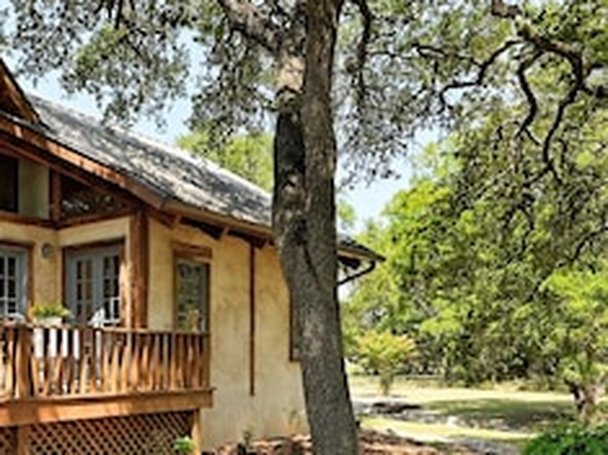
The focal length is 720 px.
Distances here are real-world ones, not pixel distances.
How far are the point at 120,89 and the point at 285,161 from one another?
12.2ft

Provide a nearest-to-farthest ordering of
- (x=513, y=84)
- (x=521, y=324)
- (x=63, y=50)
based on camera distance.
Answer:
(x=63, y=50), (x=513, y=84), (x=521, y=324)

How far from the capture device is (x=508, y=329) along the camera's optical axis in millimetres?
17956

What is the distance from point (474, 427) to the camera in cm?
1869

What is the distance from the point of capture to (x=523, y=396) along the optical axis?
31.2m

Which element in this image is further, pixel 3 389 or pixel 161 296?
pixel 161 296

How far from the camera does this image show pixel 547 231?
33.6ft

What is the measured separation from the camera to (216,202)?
1140 centimetres

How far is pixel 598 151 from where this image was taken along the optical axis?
38.5 feet

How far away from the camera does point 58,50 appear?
365 inches

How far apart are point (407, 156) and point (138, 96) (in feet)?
13.7

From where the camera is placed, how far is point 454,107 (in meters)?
10.8

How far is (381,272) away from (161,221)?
57.5ft

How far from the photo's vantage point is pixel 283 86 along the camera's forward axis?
24.8 ft

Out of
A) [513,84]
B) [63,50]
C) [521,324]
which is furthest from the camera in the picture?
[521,324]

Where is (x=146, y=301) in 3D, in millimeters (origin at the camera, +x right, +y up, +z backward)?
(-2207, -1027, -9735)

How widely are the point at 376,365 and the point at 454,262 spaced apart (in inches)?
569

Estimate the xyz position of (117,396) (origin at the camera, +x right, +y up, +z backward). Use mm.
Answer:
(-2310, -2097, -8475)

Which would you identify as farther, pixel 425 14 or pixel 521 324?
pixel 521 324

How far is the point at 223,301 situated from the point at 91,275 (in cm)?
237

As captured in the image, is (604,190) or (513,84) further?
(513,84)

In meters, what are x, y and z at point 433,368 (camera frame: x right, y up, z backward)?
(5.90, -6.92, -35.65)

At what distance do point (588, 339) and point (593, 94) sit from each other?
975 cm
